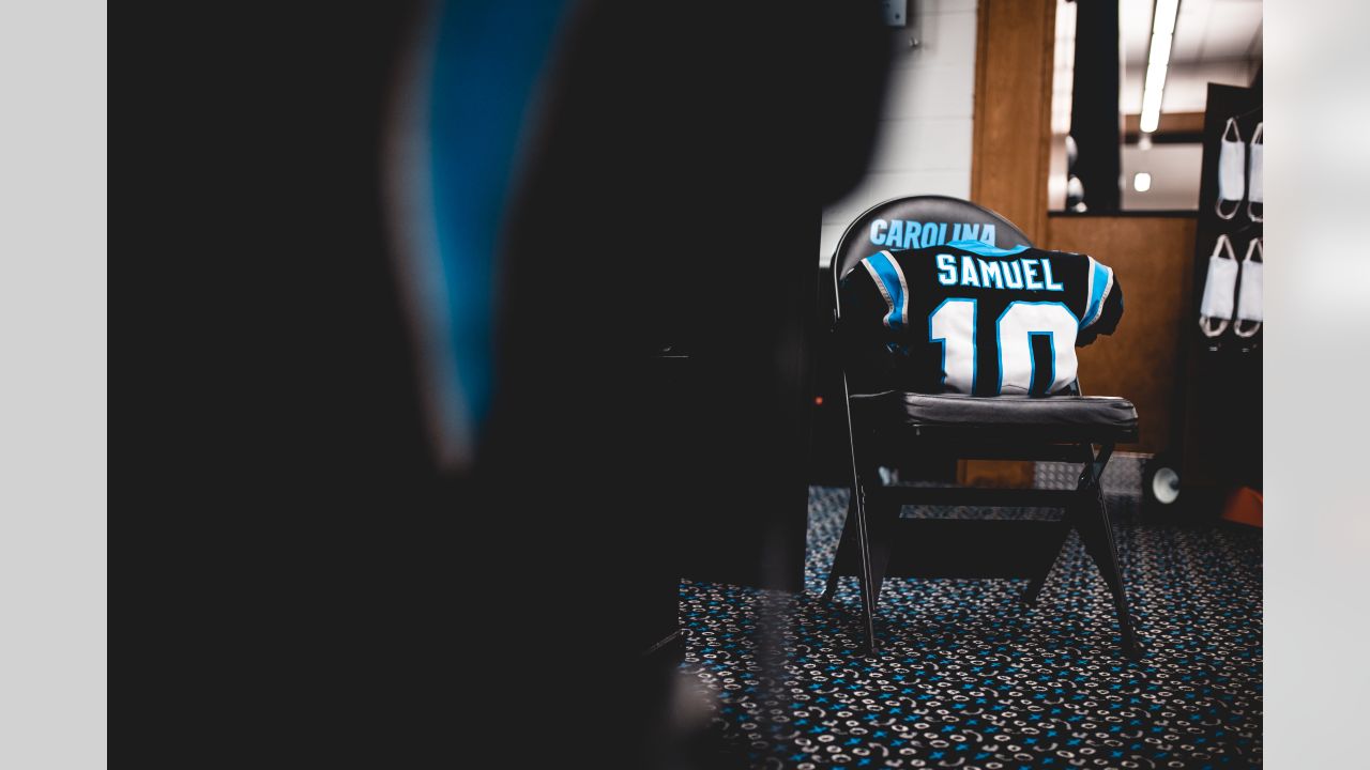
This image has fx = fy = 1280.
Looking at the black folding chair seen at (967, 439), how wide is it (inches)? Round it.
19 inches

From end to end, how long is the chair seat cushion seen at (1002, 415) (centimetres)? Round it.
44 centimetres

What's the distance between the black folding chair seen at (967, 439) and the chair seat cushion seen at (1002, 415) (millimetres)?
67 millimetres

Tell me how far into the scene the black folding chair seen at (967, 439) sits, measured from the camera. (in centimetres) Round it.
202 centimetres

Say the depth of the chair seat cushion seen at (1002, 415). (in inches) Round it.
79 inches

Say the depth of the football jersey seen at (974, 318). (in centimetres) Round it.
213 centimetres

